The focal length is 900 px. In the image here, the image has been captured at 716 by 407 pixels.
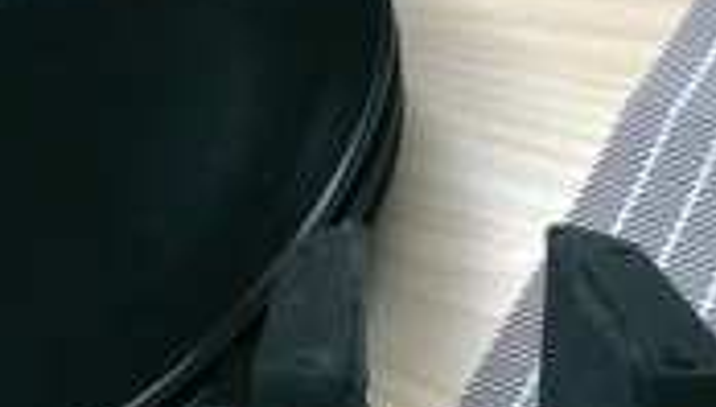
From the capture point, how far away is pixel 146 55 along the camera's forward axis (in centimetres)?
27.1

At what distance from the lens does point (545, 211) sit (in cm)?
21.6

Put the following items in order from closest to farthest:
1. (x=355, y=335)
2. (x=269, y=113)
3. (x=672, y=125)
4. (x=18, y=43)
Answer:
1. (x=355, y=335)
2. (x=672, y=125)
3. (x=269, y=113)
4. (x=18, y=43)

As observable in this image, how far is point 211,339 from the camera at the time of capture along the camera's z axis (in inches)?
6.77

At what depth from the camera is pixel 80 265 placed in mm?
235

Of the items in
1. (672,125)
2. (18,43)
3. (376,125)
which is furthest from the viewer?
(18,43)

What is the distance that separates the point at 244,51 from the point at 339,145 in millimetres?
72

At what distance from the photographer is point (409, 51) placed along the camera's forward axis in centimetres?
26.8

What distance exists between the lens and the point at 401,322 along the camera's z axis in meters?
0.209

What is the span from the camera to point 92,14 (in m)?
0.286

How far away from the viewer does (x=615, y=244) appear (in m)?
0.101

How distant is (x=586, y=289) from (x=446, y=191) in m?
0.138

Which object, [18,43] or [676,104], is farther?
[18,43]

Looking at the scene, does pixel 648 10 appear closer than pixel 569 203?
No

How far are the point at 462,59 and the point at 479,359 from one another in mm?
98

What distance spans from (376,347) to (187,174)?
0.241 ft

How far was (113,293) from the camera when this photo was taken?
22.6 cm

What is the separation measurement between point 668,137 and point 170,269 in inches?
5.00

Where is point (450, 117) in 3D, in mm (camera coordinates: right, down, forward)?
(26, -23, 246)

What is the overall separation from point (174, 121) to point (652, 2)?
137 mm

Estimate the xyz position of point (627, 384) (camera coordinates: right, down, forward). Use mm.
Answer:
(23, 16, 76)

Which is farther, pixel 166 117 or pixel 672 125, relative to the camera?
pixel 166 117

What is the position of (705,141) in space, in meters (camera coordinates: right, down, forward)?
(0.084, -0.015, 0.213)
